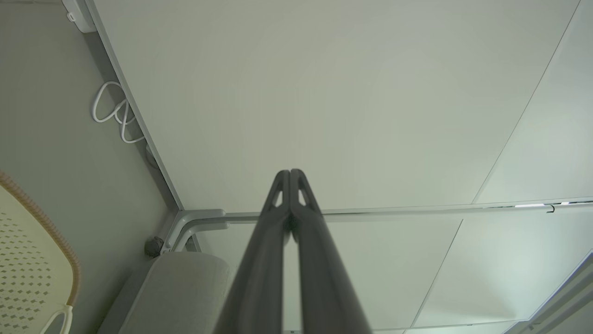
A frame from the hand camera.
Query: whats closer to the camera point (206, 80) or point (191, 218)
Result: Point (206, 80)
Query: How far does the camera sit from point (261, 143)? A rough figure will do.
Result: Approximately 744 millimeters
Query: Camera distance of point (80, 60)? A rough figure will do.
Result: Approximately 562 millimeters
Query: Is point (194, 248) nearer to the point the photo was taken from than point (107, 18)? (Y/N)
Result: N
